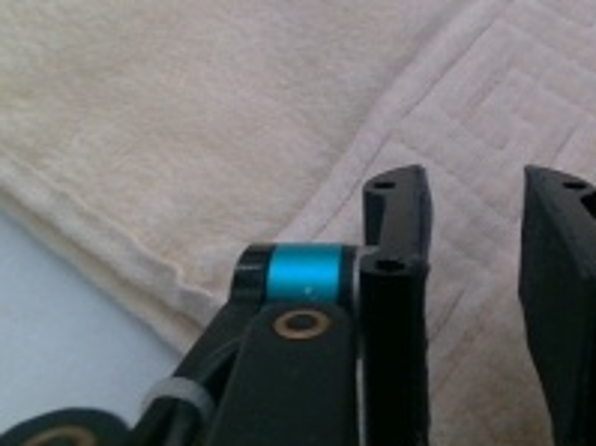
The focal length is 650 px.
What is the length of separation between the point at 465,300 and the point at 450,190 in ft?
0.092

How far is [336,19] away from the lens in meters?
0.170

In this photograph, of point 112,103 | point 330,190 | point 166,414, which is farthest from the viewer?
point 112,103

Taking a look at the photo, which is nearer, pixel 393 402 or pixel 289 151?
pixel 393 402

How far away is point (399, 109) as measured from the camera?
0.158m

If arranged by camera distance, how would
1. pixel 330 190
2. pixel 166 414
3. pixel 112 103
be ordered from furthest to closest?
pixel 112 103 > pixel 330 190 > pixel 166 414

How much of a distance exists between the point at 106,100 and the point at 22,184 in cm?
2.7

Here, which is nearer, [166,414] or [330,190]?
[166,414]

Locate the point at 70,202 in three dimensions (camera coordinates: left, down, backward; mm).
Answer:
(48, -5, -151)

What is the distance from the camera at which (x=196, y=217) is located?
0.147 metres

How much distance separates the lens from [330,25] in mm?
170

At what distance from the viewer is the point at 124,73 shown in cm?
16.7

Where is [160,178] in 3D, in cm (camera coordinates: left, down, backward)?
(3.0, -1.0, -15.2)

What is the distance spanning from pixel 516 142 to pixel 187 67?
8.4 cm

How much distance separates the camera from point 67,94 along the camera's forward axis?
165 millimetres

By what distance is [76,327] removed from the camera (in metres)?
0.138

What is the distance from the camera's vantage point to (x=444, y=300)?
0.131 metres

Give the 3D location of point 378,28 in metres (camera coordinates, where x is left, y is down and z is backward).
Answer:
(-0.021, -0.051, -0.168)

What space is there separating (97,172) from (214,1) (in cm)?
5.6

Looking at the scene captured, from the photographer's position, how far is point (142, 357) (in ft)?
0.438

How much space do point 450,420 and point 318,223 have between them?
47 mm

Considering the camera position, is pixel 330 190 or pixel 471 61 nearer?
pixel 330 190
